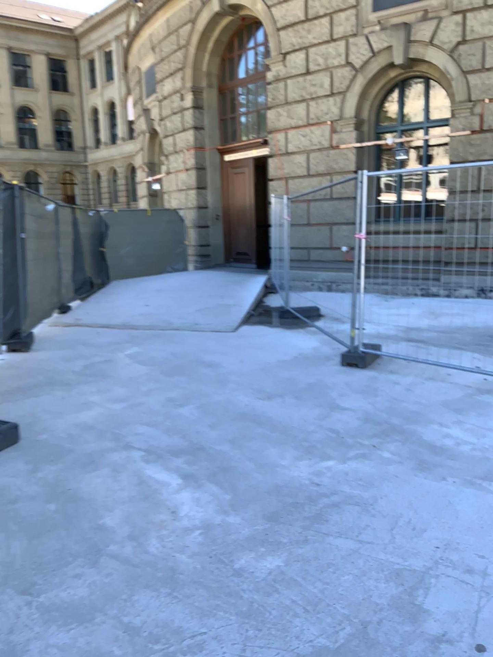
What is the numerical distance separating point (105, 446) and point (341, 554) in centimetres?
183

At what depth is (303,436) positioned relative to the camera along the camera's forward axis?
380 centimetres

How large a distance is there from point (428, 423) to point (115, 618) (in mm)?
2715

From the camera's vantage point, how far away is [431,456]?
3.43 meters

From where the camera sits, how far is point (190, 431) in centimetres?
389

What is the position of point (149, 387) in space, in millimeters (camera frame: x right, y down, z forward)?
(-885, 547, 4930)

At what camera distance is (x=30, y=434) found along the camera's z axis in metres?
3.86

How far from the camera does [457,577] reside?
224 cm

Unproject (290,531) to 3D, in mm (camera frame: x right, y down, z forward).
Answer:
(201, 964, 2586)

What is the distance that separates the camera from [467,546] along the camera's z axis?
8.02ft

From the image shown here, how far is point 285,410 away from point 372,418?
0.67 metres

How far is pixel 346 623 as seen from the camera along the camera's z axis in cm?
198

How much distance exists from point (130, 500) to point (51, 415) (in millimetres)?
1609

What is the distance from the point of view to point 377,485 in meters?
3.05

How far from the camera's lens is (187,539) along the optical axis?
2.53m

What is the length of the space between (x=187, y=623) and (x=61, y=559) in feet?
2.33

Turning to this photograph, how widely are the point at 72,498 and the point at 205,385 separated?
2175 millimetres

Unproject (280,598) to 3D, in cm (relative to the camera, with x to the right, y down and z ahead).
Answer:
(12, 105, 212)
